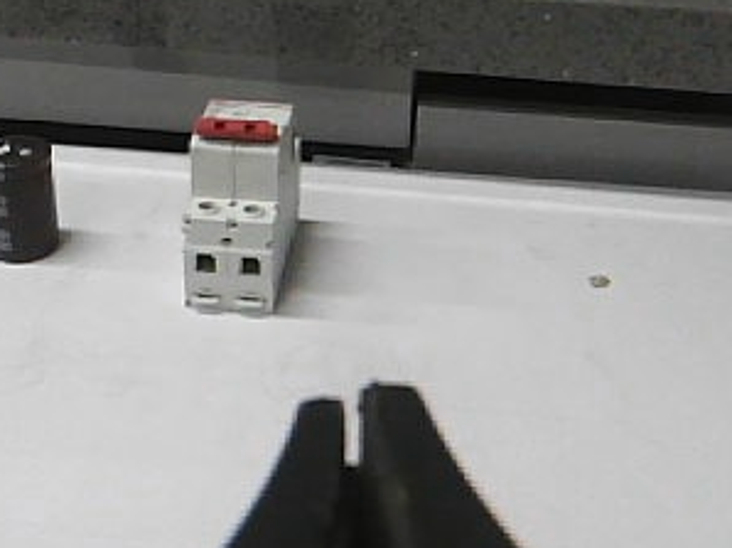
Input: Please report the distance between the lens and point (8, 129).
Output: About 60.4 cm.
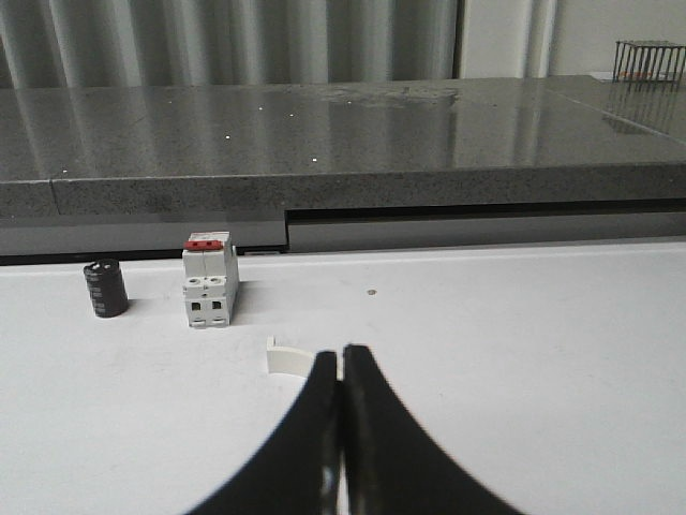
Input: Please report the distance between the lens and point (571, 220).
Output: About 59.9 cm.
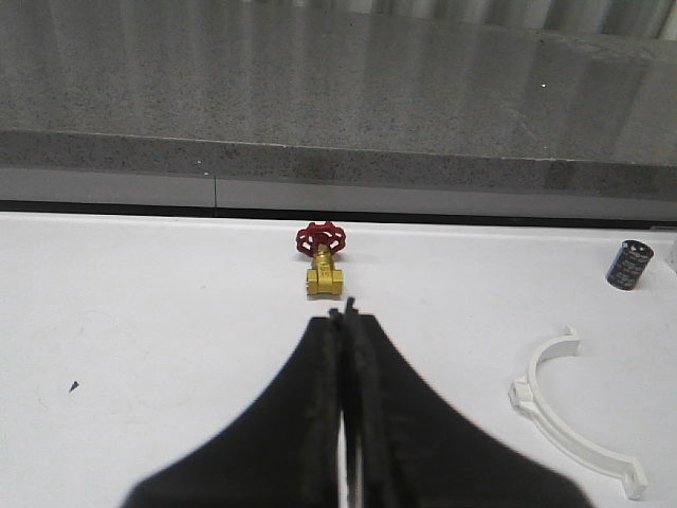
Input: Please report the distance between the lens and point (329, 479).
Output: About 6.4 cm.
